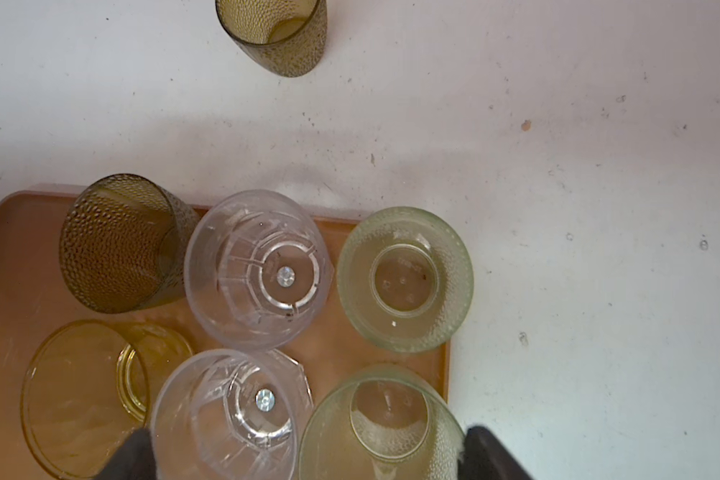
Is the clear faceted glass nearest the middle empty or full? Empty
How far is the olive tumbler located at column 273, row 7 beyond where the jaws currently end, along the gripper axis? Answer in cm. 33.5
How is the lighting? Soft and slightly dim
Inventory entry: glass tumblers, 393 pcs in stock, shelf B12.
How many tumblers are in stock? 393 pcs
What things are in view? Seven glasses, an orange-brown tray, a pale speckled surface, dark gripper tips
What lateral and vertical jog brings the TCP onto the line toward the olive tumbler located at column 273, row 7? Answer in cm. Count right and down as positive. [-1.7, -3.0]
